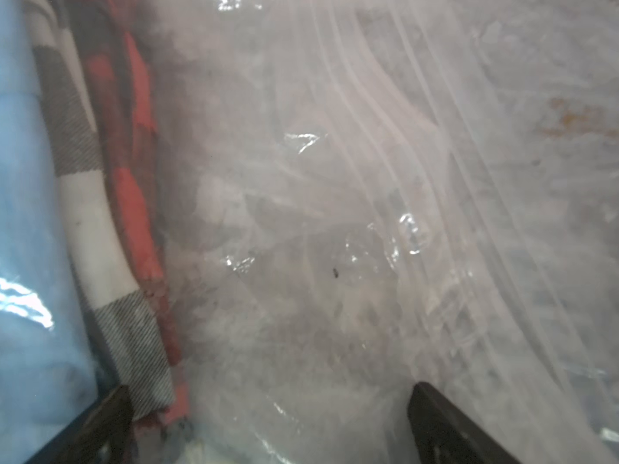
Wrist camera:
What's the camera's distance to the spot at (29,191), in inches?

2.7 inches

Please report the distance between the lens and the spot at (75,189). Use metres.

0.078 metres

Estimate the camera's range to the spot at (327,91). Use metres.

0.130 metres

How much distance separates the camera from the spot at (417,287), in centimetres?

11.0 centimetres

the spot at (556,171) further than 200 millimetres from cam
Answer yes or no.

no

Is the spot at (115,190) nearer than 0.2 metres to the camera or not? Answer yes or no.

yes

